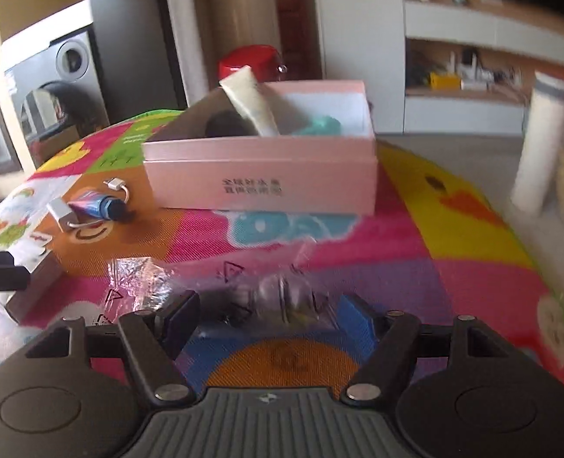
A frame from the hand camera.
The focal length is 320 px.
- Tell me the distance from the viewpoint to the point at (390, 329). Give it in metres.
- 0.087m
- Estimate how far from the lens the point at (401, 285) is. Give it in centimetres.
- 19.9cm
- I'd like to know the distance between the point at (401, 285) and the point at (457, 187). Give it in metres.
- 0.177m
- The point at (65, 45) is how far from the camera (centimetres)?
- 100.0cm
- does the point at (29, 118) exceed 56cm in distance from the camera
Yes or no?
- yes
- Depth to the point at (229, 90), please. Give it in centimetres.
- 39.4cm
